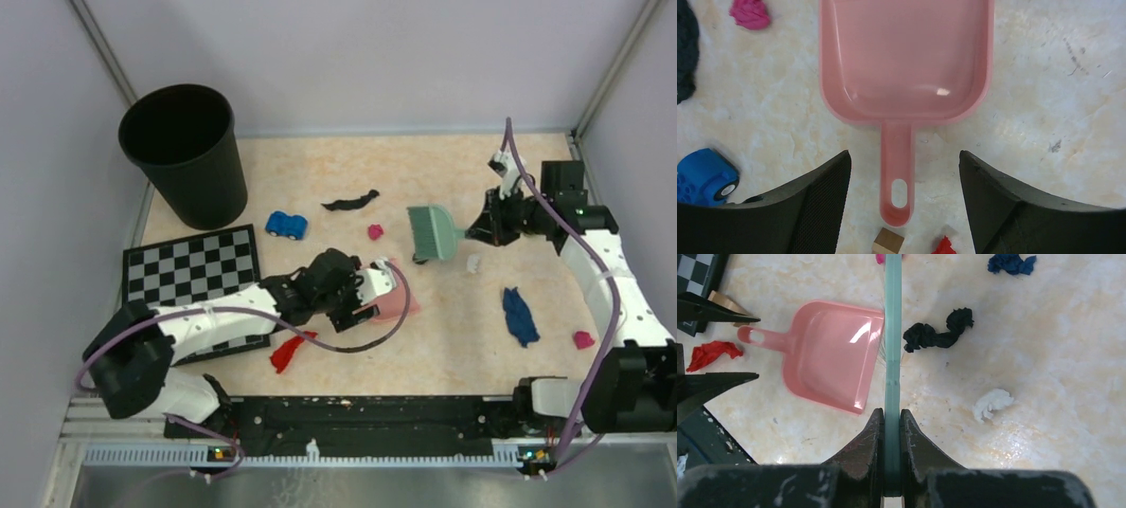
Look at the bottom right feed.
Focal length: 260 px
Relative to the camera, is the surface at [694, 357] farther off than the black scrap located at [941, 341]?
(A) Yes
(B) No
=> A
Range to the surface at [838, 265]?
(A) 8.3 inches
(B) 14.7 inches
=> B
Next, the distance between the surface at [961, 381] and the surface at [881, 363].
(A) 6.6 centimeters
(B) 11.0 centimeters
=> B
